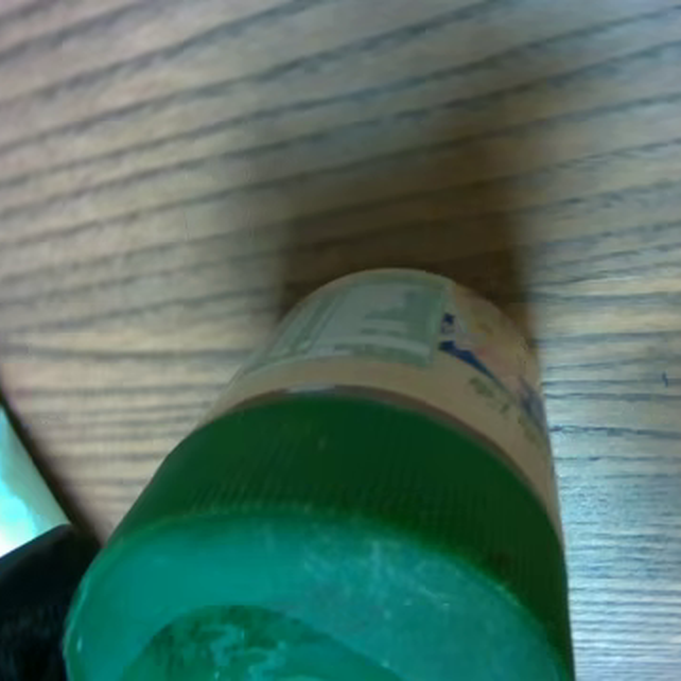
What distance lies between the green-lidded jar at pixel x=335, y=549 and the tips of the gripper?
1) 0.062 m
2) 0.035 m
2) 0.035 m
